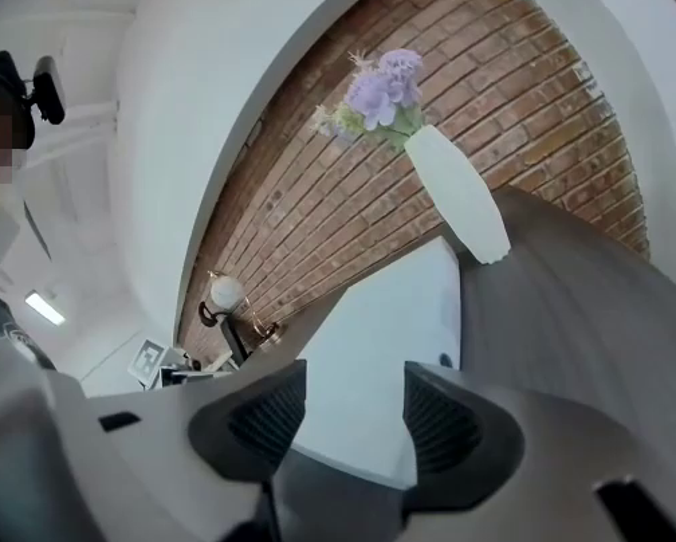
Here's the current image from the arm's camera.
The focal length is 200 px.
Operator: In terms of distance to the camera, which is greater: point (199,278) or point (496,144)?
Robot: Of point (199,278) and point (496,144), the more remote from the camera is point (199,278).
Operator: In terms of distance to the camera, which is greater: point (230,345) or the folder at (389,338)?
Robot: Of point (230,345) and the folder at (389,338), the more remote from the camera is point (230,345).
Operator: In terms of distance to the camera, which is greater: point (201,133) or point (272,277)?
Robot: Of point (201,133) and point (272,277), the more remote from the camera is point (272,277).
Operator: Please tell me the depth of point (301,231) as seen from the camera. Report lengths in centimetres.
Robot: The picture puts point (301,231) at a depth of 80.9 cm.
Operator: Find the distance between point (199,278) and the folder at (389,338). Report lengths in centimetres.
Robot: distance from point (199,278) to the folder at (389,338) is roughly 170.3 cm
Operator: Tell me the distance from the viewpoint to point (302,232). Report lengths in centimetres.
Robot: Point (302,232) appears at a camera distance of 80.9 cm.
